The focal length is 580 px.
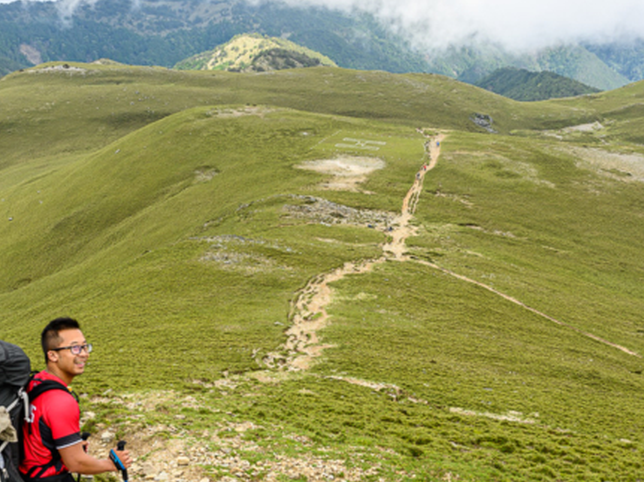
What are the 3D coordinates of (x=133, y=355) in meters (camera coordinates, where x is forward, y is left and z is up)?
(29.18, 9.93, -6.14)

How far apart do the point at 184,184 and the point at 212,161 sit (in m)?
6.80

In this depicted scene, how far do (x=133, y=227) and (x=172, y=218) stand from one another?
5.26 m

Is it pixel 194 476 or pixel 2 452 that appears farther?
pixel 194 476

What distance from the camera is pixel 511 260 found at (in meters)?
54.2

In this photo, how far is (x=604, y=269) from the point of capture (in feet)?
188

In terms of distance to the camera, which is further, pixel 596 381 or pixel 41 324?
pixel 41 324

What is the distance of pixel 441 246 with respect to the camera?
54.2 meters

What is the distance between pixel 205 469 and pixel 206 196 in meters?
55.9

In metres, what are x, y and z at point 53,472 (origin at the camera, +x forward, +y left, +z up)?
(7.32, 3.70, -3.18)

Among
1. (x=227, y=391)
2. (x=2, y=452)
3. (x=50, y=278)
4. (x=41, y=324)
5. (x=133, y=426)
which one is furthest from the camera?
(x=50, y=278)

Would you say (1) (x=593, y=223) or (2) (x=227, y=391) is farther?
(1) (x=593, y=223)

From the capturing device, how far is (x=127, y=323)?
38137mm

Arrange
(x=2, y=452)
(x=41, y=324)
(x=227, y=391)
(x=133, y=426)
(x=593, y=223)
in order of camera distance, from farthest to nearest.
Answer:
(x=593, y=223)
(x=41, y=324)
(x=227, y=391)
(x=133, y=426)
(x=2, y=452)

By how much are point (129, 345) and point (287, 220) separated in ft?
95.0

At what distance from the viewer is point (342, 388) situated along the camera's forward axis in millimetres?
25439

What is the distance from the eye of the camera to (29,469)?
23.8 ft

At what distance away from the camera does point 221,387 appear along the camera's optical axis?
961 inches

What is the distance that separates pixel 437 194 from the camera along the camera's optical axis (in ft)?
230

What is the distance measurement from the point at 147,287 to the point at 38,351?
31.7 ft

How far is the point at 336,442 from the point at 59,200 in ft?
229

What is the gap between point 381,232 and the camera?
57.7 metres

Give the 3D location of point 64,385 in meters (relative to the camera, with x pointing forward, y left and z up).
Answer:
(7.61, 3.58, -2.03)
